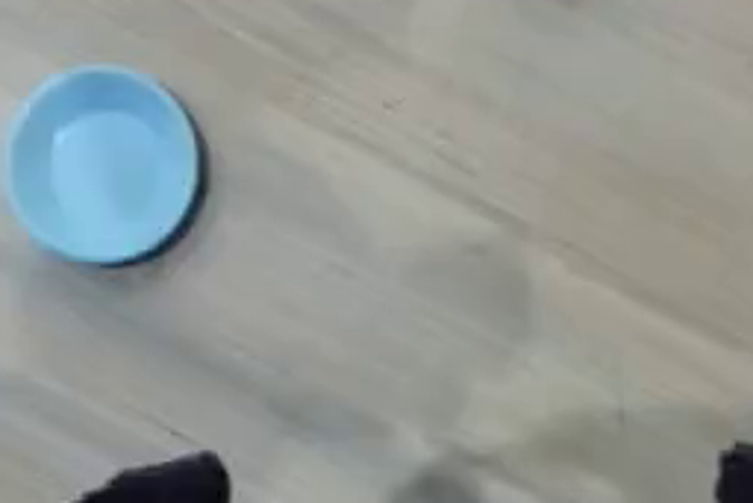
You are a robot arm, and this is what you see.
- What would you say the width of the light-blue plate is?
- 79 millimetres
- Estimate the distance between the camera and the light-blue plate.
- 436 millimetres
